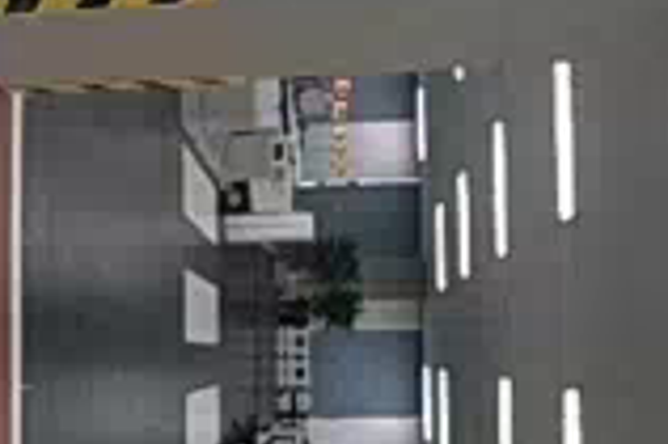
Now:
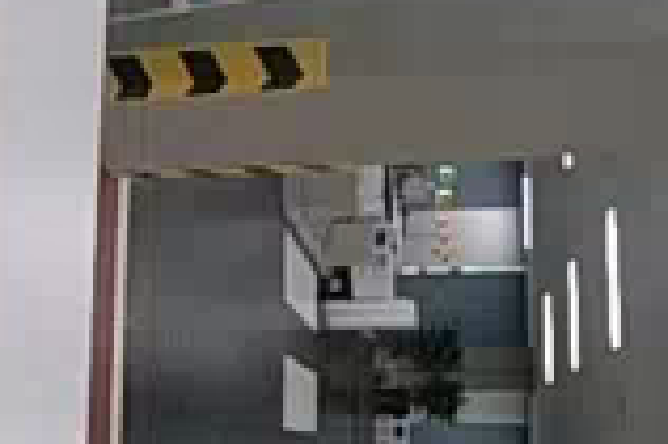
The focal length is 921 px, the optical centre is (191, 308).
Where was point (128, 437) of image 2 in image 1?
[29, 352]
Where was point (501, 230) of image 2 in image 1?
[396, 142]
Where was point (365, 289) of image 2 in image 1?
[264, 203]
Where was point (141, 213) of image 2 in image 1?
[37, 129]
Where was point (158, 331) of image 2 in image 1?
[57, 247]
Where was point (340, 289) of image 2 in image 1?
[239, 203]
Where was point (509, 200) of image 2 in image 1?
[404, 113]
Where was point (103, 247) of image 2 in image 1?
out of view
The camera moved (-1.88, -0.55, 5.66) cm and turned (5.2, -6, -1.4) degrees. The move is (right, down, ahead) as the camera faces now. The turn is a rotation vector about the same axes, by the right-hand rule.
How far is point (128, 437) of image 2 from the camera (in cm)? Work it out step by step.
Same point in image 1: (29, 352)
Lens distortion: small
With the camera's turn undone = (29, 352) rotated by (-5.2, 6, 1.4) degrees = (124, 433)
Parallax in x = 124 - 128 = -4 px, too small to triangulate
Depth by eye ≈ 342.8 cm
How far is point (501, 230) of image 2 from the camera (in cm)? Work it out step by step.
Same point in image 1: (396, 142)
Lens distortion: small
With the camera's turn undone = (396, 142) rotated by (-5.2, 6, 1.4) degrees = (500, 230)
Parallax in x = 500 - 501 = -1 px, too small to triangulate
Depth by eye ≈ 1094.0 cm
